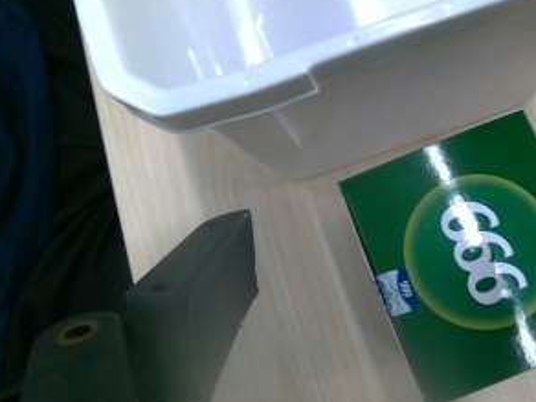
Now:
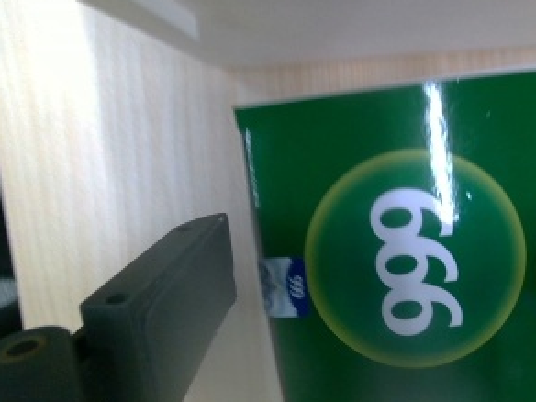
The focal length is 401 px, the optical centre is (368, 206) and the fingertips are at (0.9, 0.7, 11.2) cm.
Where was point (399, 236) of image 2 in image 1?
[465, 235]
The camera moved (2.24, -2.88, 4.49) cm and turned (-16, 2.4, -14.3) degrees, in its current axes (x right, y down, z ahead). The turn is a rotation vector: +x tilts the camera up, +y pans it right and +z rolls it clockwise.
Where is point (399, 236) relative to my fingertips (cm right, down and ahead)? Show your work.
Same point in image 1: (465, 235)
Lens distortion: small
Without the rotation = (465, 235) rotated by (16, -2.4, 14.3) degrees = (452, 145)
Shift in y = 145 − 236 = -91 px
Pixels from centre = 145 − 206 = -61 px
Depth = (focal length × move down − pixels from centre × move ahead) ÷ shift = (401 × (-2.88) − (-61) × 4.49) ÷ (-91) = (-1154.88 − (-273.89)) ÷ (-91) = -880.99 ÷ (-91) = 9.7 cm
Right of the camera = (x − centre x) × depth ÷ focal length = (399 − 368) × 9.7 ÷ 401 = 0.7 cm
Down from the camera = (y − centre y) × depth ÷ focal length = (236 − 206) × 9.7 ÷ 401 = 0.7 cm
Offset = (right, down, depth) − fingertips = (0.7, 0.7, 9.7) − (0.9, 0.7, 11.2) = (-0.2, 0.0, -1.5) cm
Between the fingers? yes
